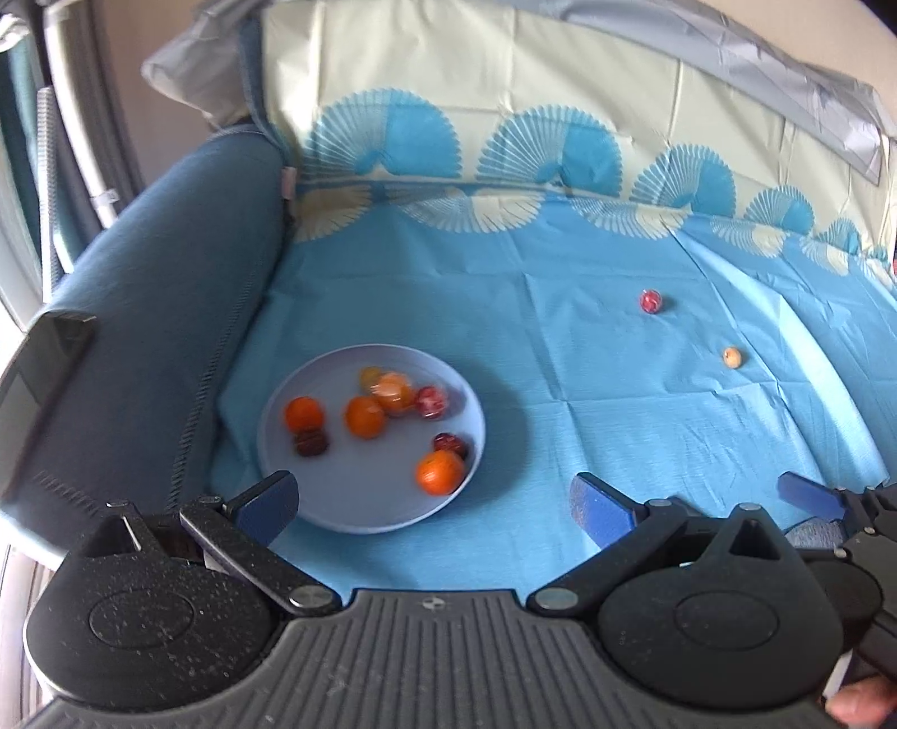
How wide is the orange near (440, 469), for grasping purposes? About 3.9 cm.
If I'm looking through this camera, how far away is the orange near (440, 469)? About 32.0 cm.
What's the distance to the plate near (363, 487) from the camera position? About 33.8 cm.
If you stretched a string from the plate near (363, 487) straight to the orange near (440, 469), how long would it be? About 7.0 cm.
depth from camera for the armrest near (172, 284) About 33.2 cm.
